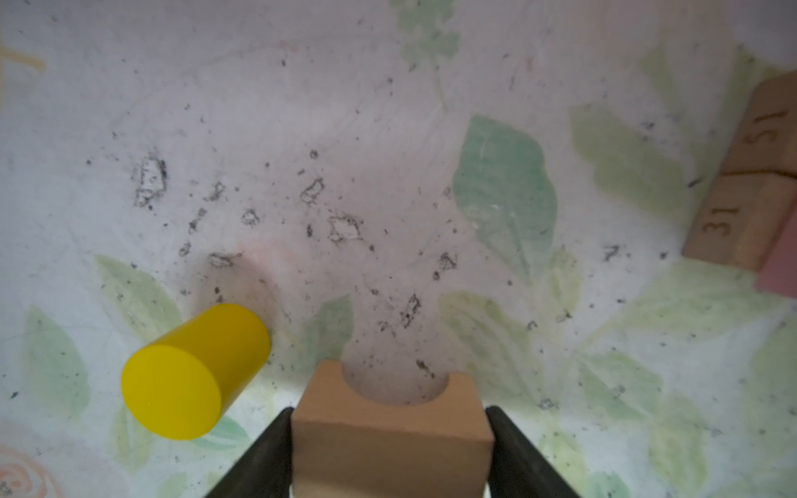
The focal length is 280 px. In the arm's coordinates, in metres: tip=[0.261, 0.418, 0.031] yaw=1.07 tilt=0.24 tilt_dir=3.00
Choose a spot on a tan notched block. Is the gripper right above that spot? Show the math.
Tan notched block: pixel (392, 435)
Where the gripper would land: (387, 423)
Offset right in the image ≈ 0.002 m
Offset up in the image ≈ 0.009 m, ignoring height (the point only appears below the landing spot because of the viewpoint)
Image right, in the arm's axes = (cos(yaw), sin(yaw)) = (cos(1.07), sin(1.07)) = (0.480, 0.877)
Image up, in the arm's axes = (-sin(yaw), cos(yaw)) = (-0.877, 0.480)
Move = offset right · image right + offset up · image up = 0.002 · (0.480, 0.877) + 0.009 · (-0.877, 0.480) = (-0.007, 0.006) m
New position = tip + move = (0.261, 0.418) + (-0.007, 0.006) = (0.254, 0.424) m
Distance to move = √((-0.007)² + 0.006²) = 0.009 m
Lined up (within 0.02 m)? 0.009 < 0.02, so yes
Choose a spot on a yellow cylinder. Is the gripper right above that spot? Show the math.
Yellow cylinder: pixel (194, 370)
Where the gripper would land: (387, 423)
Offset right in the image ≈ -0.054 m
Offset up in the image ≈ 0.025 m
Image right, in the arm's axes = (cos(yaw), sin(yaw)) = (cos(1.07), sin(1.07)) = (0.480, 0.877)
Image up, in the arm's axes = (-sin(yaw), cos(yaw)) = (-0.877, 0.480)
Move = offset right · image right + offset up · image up = -0.054 · (0.480, 0.877) + 0.025 · (-0.877, 0.480) = (-0.048, -0.035) m
New position = tip + move = (0.261, 0.418) + (-0.048, -0.035) = (0.213, 0.383) m
Distance to move = √((-0.048)² + (-0.035)²) = 0.059 m
Lined up (within 0.02 m)? 0.059 ≥ 0.02, so no
